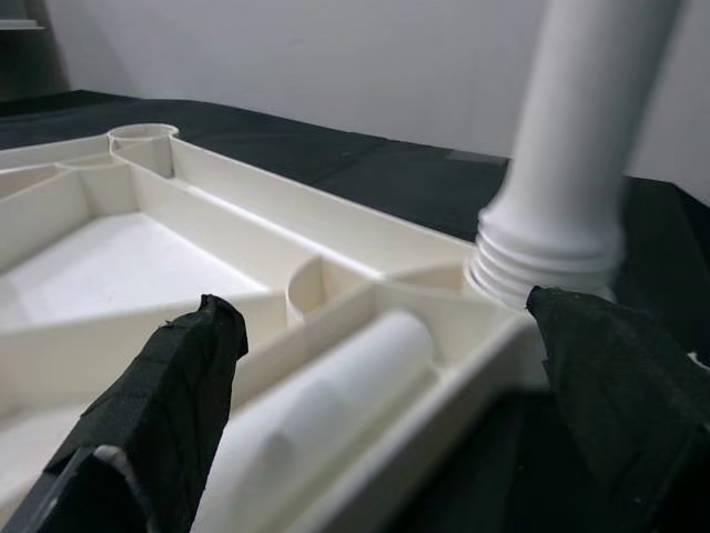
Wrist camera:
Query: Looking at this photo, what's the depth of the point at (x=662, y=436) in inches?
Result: Measured from the camera, the point at (x=662, y=436) is 2.4 inches away.
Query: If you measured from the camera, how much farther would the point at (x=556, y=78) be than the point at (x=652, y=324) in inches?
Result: Relative to the point at (x=652, y=324), the point at (x=556, y=78) is further back by 2.3 inches.
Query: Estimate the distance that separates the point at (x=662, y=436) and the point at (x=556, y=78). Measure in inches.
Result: The Euclidean distance from the point at (x=662, y=436) to the point at (x=556, y=78) measures 4.3 inches.
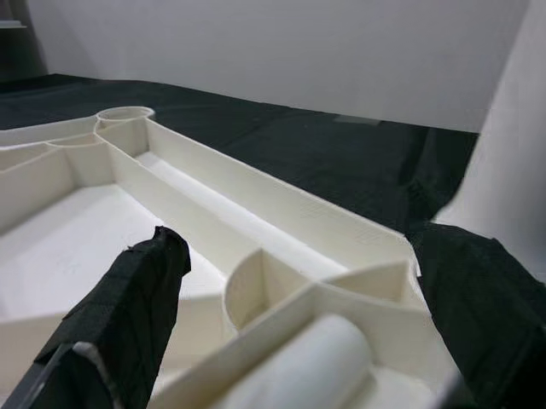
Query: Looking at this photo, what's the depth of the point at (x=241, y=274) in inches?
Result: Measured from the camera, the point at (x=241, y=274) is 7.0 inches away.
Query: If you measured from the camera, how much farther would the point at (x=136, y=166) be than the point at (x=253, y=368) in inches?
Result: Relative to the point at (x=253, y=368), the point at (x=136, y=166) is further back by 5.3 inches.
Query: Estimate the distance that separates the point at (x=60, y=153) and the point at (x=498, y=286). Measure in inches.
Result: The Euclidean distance from the point at (x=60, y=153) to the point at (x=498, y=286) measures 13.1 inches.
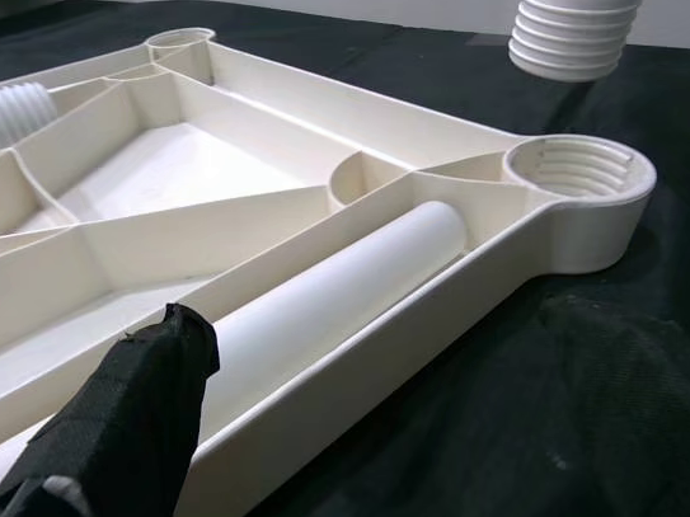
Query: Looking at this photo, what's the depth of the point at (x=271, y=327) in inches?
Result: Measured from the camera, the point at (x=271, y=327) is 5.8 inches away.
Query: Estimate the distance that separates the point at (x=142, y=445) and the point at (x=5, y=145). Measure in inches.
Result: The Euclidean distance from the point at (x=142, y=445) to the point at (x=5, y=145) measures 10.7 inches.
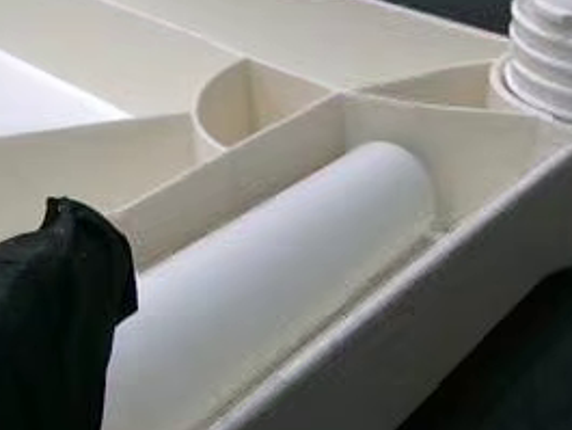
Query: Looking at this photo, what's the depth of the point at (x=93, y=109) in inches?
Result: Measured from the camera, the point at (x=93, y=109) is 10.5 inches away.
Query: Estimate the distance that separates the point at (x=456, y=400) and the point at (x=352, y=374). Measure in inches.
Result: The Euclidean distance from the point at (x=456, y=400) to the point at (x=352, y=374) measures 1.4 inches.
